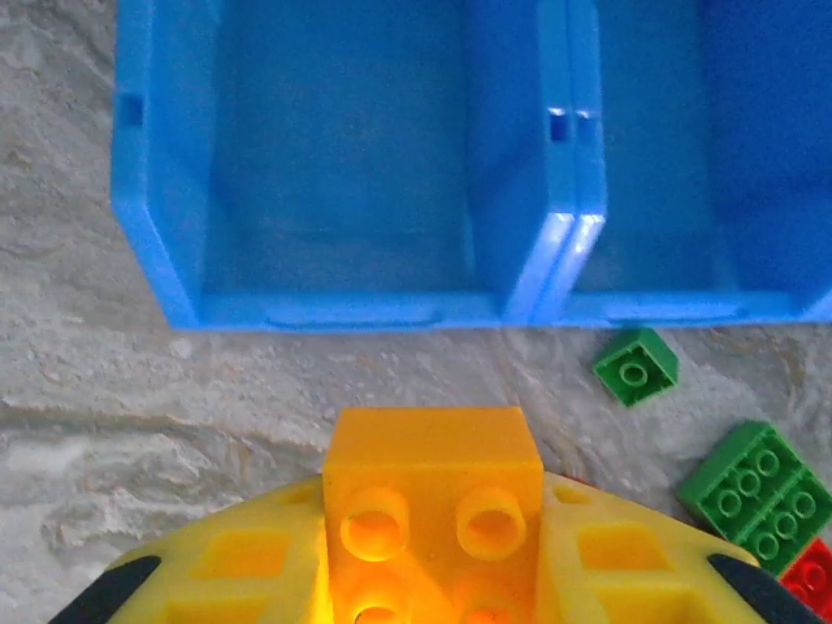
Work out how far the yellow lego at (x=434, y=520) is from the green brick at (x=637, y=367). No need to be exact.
Approx. 22 centimeters.
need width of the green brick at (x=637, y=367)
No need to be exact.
Approx. 4 centimeters.
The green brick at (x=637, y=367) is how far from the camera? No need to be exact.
Approx. 27 centimeters.
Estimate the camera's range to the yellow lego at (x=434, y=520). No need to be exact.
Approx. 8 centimeters.
